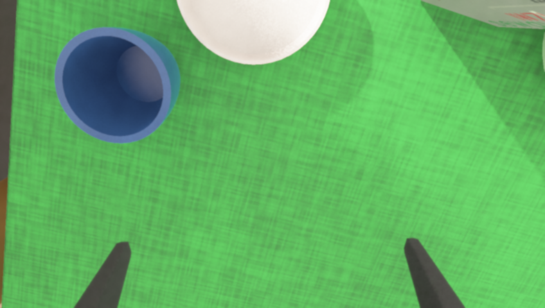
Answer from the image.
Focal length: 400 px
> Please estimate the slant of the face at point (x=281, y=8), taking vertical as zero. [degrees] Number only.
90
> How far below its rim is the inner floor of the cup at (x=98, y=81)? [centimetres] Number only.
4.0
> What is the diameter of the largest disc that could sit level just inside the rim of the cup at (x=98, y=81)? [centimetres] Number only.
4.0
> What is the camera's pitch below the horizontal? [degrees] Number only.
71
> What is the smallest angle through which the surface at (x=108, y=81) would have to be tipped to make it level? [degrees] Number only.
75
